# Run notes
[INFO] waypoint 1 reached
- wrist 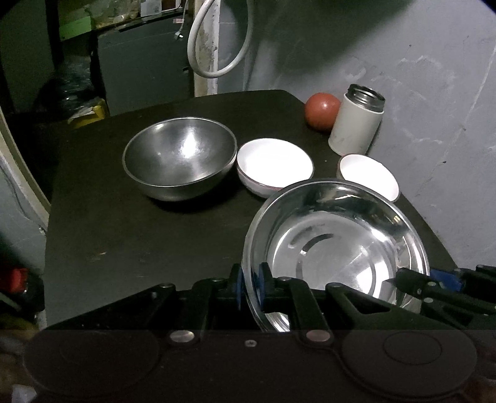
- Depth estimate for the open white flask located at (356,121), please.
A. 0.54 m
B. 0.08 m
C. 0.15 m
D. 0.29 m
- D.
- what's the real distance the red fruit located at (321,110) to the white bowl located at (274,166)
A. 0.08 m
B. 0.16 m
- B.
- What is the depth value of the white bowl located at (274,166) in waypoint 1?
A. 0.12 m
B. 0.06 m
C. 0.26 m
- C.
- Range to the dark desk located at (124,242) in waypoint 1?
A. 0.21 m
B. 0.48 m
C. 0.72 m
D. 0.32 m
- A.
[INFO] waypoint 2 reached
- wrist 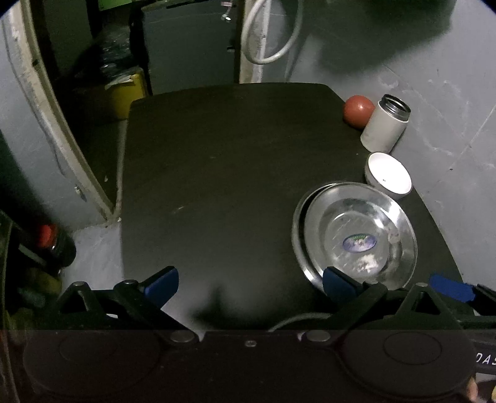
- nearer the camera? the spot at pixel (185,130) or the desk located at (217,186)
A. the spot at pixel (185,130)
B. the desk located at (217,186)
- B.
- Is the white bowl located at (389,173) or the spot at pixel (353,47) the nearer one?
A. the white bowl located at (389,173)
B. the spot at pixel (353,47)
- A.
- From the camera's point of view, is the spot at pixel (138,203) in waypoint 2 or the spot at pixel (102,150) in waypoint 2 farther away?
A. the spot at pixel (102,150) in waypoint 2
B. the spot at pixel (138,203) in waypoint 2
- A.
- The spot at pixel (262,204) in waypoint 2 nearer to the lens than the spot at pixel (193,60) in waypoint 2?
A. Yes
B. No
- A.
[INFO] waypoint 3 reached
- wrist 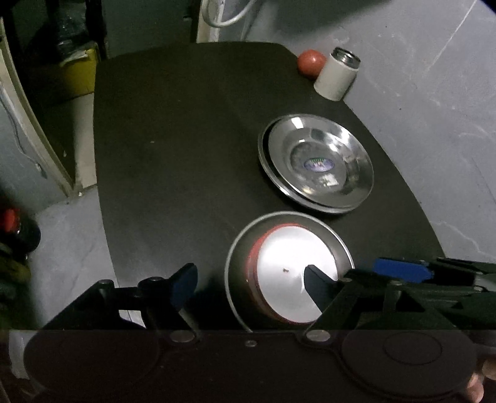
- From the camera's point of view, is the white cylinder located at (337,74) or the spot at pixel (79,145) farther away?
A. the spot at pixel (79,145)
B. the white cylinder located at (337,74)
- A.
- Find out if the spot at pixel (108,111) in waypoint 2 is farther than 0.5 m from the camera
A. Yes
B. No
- A.
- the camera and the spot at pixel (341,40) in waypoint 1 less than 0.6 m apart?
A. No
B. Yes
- B.
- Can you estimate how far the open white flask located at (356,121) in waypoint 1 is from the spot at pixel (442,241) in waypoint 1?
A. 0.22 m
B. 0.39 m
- A.
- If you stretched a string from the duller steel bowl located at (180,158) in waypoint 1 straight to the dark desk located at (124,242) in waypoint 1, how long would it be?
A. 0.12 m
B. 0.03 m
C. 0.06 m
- A.
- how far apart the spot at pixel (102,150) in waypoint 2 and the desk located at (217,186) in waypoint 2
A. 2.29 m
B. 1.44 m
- B.
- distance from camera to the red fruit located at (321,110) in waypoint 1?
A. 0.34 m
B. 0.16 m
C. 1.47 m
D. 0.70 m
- A.
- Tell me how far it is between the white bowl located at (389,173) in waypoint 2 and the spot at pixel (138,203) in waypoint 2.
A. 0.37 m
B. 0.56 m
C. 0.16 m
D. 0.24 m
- A.
